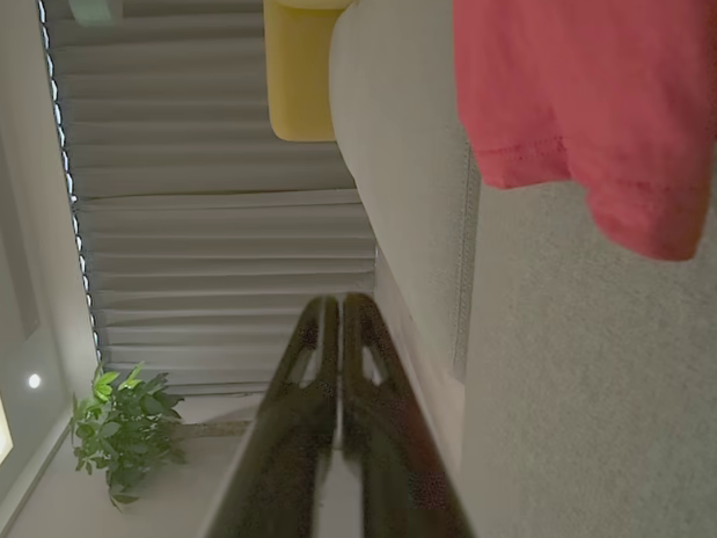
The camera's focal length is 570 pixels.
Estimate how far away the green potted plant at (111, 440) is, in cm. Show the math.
Actual span ≈ 71.4 cm
Edge pixels: (77, 469), (168, 394)
Span in pixels = √((168 - 77)² + (469 - 394)²) = 118 px
Distance from the camera = focal length · actual span / span in pixels = 570 · 71.4 / 118 = 344.9 cm
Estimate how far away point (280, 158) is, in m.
3.69
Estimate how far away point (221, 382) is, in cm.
426.5
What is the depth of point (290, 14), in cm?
257.6
